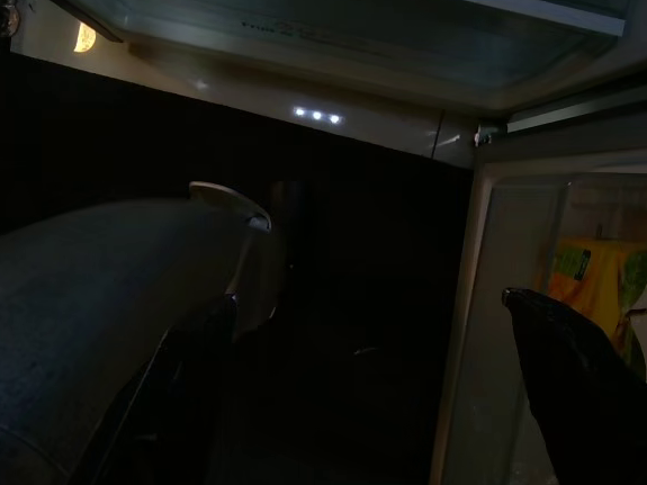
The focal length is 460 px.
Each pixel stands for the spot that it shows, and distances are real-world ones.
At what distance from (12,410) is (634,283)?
22.5 centimetres

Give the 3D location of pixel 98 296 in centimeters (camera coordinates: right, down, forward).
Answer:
(-5.7, 1.4, 11.6)

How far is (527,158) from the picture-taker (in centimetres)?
35.0

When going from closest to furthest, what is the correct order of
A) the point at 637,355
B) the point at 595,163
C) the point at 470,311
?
the point at 637,355
the point at 595,163
the point at 470,311

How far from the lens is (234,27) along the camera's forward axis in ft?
1.356

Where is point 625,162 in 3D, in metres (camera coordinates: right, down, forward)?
(0.156, -0.041, 0.229)

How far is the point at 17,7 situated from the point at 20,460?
2.020 feet

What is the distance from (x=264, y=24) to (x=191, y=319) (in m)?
0.367

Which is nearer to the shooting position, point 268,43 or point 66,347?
point 66,347

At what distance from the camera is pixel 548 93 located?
347mm

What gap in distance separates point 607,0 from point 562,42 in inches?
1.27

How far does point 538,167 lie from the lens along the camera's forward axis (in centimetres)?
32.7

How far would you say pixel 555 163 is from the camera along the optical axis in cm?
30.1

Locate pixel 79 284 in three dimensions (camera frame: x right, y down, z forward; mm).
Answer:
(-62, 11, 116)

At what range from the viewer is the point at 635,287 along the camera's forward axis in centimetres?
19.4

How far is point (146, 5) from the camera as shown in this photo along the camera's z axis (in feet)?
1.345

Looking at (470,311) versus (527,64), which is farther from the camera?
(470,311)

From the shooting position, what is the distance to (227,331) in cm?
10.1

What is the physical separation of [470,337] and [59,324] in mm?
416

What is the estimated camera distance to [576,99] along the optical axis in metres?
0.321

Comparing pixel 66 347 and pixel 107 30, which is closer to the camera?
pixel 66 347

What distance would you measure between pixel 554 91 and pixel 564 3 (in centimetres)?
10.3

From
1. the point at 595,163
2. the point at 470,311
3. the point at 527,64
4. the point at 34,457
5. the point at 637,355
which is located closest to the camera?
the point at 34,457
